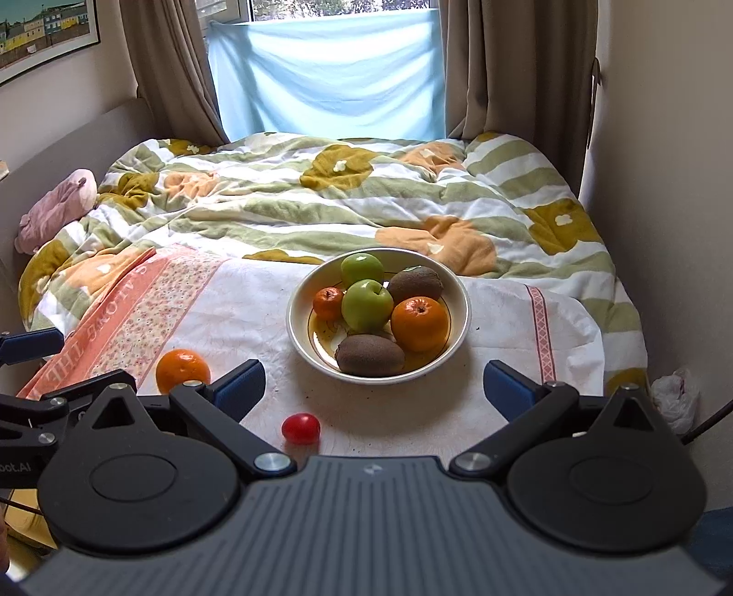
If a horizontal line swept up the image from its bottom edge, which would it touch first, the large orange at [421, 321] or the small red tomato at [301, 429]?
The small red tomato
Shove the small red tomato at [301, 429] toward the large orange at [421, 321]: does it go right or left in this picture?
Right
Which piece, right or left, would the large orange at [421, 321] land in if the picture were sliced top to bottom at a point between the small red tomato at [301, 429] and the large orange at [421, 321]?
Right
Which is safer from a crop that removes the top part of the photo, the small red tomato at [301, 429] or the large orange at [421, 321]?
The small red tomato
